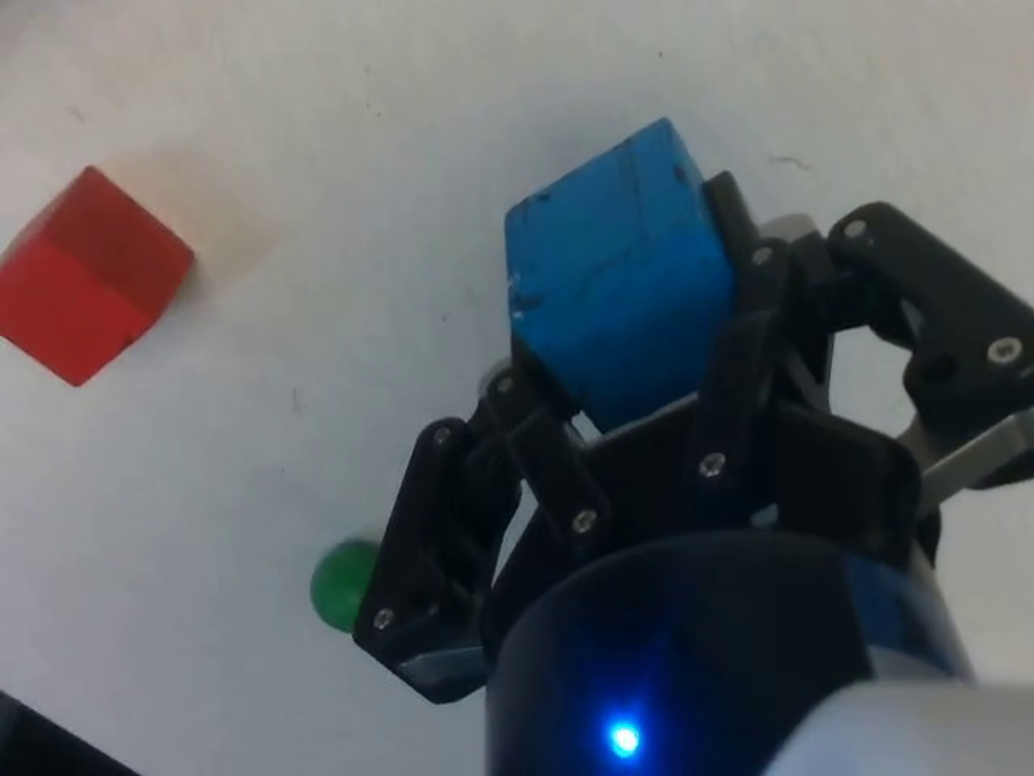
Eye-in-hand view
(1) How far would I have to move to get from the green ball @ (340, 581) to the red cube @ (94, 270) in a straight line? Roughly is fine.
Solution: The green ball @ (340, 581) and the red cube @ (94, 270) sit about 8 in from each other.
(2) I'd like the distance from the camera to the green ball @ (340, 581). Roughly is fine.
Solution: The distance from the camera to the green ball @ (340, 581) is 19 in.
